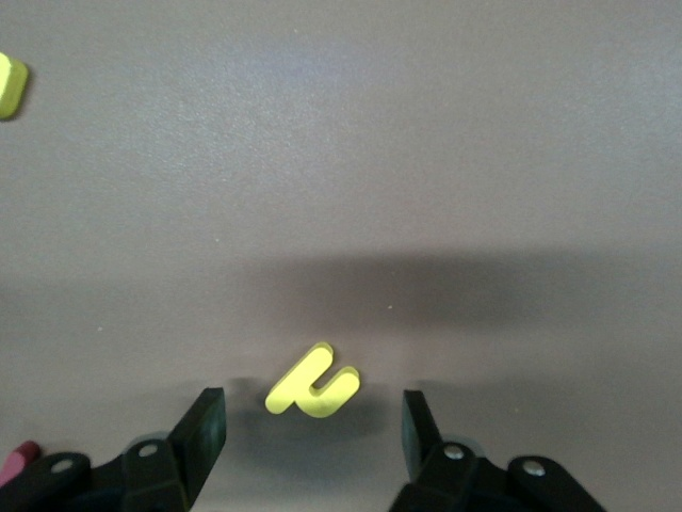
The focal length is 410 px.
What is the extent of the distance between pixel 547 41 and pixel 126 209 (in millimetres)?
171

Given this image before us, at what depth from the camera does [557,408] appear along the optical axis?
6.55 inches

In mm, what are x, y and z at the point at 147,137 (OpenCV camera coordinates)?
(-75, -46, 156)

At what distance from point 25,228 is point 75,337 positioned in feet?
0.154

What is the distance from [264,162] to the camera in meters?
0.157

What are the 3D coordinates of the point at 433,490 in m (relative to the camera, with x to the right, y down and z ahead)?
(0.020, 0.052, 0.091)

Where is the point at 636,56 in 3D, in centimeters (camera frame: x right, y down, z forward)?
(10.8, -7.4, 15.0)

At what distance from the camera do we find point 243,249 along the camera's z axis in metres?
0.160

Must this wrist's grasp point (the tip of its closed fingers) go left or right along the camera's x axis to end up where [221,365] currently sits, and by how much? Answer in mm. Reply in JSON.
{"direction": "left", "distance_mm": 39}

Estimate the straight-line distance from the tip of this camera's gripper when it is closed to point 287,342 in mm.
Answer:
28

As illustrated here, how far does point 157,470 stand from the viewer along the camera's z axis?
104mm

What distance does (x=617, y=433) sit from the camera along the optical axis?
168mm

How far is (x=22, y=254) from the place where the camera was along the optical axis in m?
0.161

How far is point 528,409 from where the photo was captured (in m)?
0.167

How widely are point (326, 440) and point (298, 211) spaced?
9.4 centimetres

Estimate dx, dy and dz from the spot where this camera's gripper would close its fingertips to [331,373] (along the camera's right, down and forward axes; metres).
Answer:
(0.006, -0.013, 0.002)

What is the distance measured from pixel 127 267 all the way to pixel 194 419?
6.9 centimetres

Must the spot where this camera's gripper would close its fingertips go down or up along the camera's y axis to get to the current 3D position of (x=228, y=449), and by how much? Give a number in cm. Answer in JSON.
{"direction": "down", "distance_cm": 2.0}

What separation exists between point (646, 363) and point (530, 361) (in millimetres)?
47

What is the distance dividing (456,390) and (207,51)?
163 millimetres

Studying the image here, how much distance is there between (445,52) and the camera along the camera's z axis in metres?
0.151

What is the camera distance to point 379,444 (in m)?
0.169
